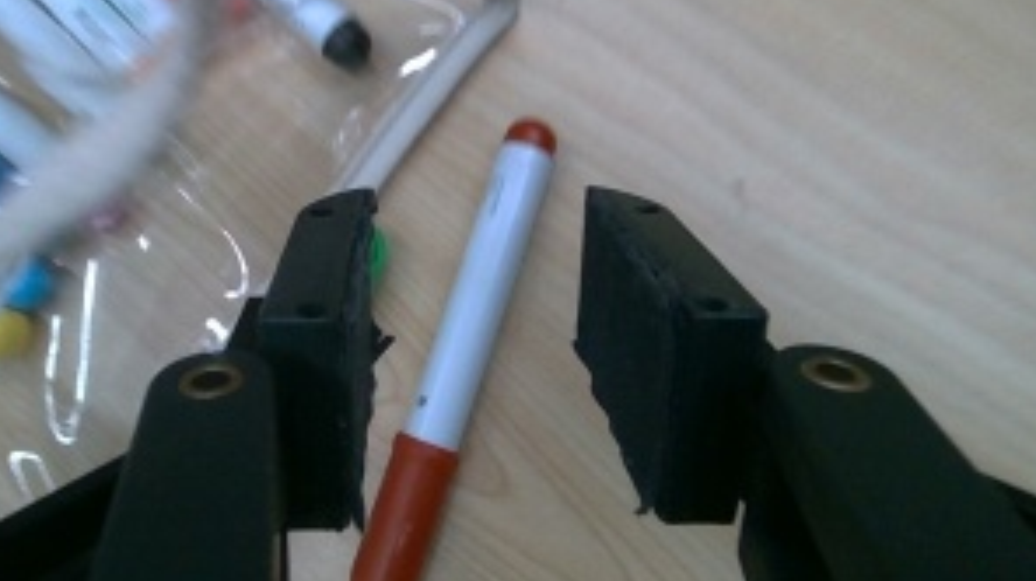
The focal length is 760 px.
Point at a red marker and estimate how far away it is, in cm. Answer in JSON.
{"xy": [425, 453], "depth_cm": 18.7}
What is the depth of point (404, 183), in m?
0.219
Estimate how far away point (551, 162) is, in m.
0.211
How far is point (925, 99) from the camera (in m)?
0.209
